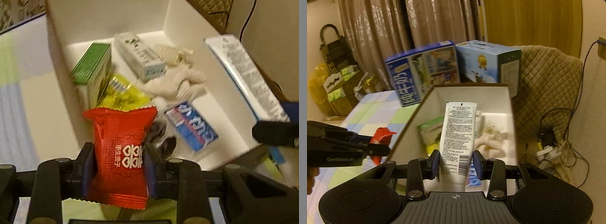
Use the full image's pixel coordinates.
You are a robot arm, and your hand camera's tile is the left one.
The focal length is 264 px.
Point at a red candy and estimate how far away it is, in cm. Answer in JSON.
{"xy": [119, 143], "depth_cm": 14.5}
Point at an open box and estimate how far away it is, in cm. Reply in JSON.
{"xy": [112, 17], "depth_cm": 47.9}
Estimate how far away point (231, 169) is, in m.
0.092
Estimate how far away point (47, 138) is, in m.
0.357
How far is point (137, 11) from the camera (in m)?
0.493
